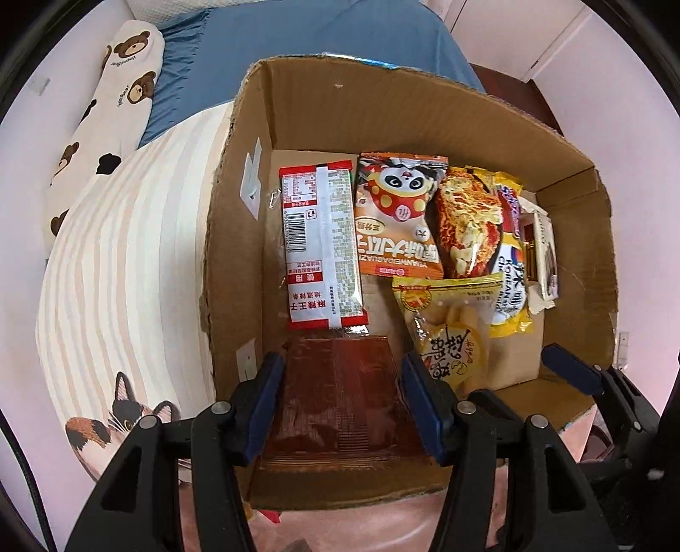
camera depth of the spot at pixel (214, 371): 0.10m
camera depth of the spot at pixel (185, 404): 0.19m
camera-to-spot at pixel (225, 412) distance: 0.07m
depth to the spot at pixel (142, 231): 0.19m
